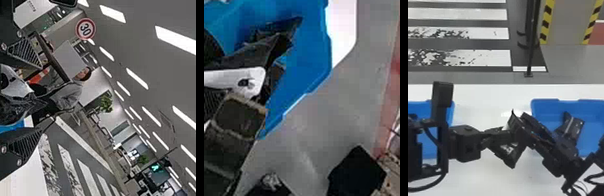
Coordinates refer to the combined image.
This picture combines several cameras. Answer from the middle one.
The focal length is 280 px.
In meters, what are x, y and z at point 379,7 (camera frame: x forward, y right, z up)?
(2.648, 0.753, 0.880)

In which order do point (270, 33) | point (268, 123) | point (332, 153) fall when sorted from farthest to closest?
1. point (332, 153)
2. point (268, 123)
3. point (270, 33)

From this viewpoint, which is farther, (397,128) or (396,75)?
(397,128)

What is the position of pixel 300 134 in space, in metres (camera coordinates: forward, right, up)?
(2.897, -0.016, -0.359)

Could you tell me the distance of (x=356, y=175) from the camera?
14.431 ft

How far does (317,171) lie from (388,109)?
1.93m

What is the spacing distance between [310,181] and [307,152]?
32.96 inches

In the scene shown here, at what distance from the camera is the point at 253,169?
2.56m

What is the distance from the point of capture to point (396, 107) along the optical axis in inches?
215.49

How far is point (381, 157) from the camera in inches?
284.27

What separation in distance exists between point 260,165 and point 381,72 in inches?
79.16

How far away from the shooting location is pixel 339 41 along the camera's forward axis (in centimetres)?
74.9

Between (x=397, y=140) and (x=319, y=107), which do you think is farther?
(x=397, y=140)

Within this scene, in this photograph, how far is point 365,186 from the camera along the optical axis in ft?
14.11

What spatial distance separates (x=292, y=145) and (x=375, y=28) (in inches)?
58.04

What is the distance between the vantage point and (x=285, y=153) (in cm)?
288.8

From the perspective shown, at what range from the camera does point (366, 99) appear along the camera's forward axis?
3.89 meters
